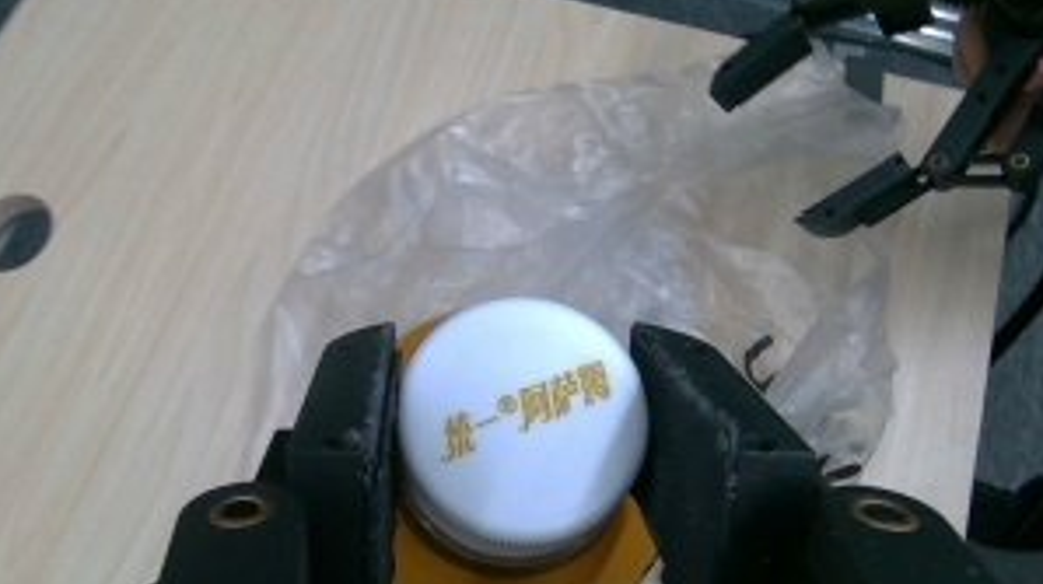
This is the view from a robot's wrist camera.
### Width across the white cap at (523,421), please. (in cm) Just the number.
3.0

### Quick one: depth of the white cap at (523,421) in cm? Just the number.
9.0

